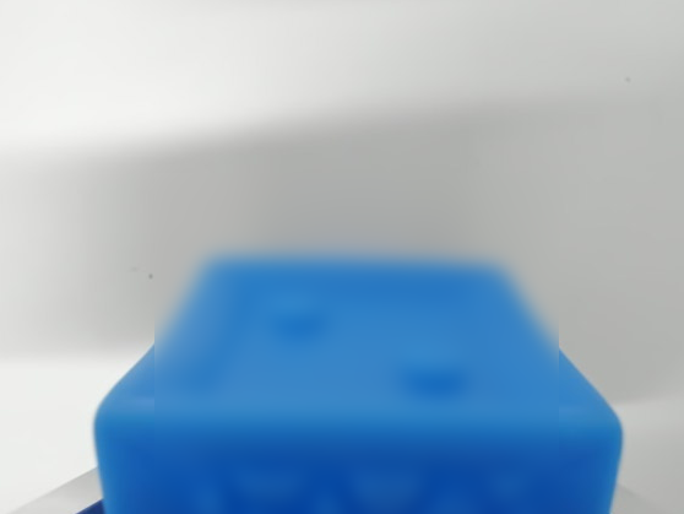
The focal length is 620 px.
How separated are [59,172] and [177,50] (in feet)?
0.118

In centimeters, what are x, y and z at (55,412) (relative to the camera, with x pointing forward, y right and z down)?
(14.9, -6.7, 3.7)

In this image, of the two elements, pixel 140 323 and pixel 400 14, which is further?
pixel 140 323

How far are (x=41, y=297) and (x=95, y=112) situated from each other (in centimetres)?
4.4

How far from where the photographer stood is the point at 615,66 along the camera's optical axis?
0.122m

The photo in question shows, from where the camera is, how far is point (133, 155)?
131 mm

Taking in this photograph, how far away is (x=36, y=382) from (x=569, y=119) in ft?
0.433

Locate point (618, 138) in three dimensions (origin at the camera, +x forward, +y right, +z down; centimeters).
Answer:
(12.6, 5.6, -2.4)

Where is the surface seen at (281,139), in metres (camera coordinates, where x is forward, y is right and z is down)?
(0.129, -0.012, -0.024)

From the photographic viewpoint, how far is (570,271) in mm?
134

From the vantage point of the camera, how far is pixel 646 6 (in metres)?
0.118

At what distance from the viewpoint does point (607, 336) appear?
138 millimetres

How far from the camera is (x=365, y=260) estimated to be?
135mm

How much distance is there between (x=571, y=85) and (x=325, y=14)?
5.1cm

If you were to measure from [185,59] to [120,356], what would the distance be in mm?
68

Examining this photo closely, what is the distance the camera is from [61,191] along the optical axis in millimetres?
134

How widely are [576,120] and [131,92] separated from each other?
90mm

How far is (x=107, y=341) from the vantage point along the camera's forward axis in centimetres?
14.4

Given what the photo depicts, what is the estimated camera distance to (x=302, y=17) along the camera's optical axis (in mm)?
122
